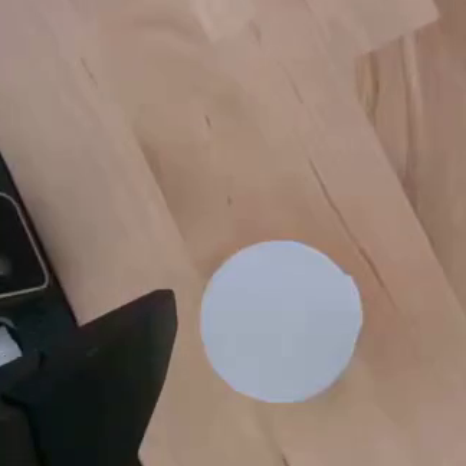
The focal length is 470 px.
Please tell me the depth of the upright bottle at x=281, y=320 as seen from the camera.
0.129 metres
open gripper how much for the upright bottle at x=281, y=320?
0.045 metres
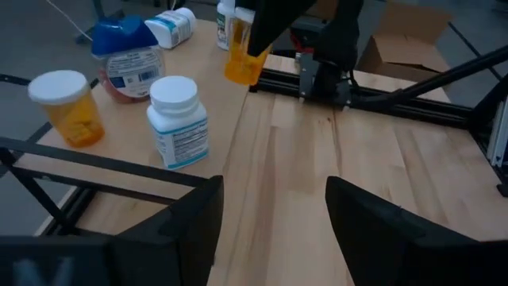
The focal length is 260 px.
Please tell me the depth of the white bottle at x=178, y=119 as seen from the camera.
0.219 metres
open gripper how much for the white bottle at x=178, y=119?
0.048 metres
